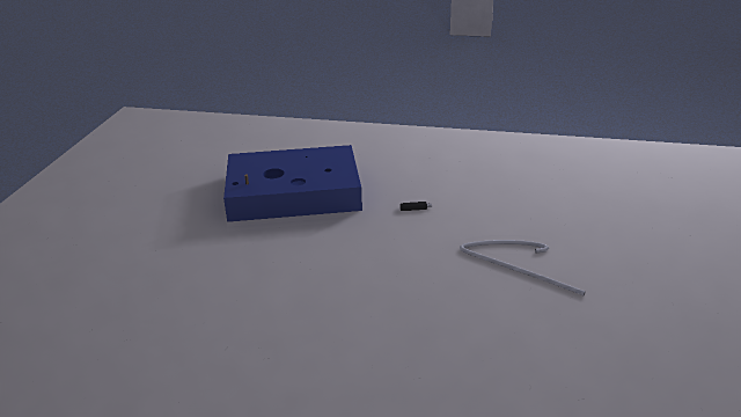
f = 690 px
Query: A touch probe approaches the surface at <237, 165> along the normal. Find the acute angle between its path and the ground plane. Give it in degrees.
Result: 90 degrees
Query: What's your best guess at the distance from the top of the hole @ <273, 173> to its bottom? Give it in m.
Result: 0.013 metres
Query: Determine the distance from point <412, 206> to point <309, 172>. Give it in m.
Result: 0.153 metres
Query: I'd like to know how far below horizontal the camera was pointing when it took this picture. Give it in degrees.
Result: 31 degrees
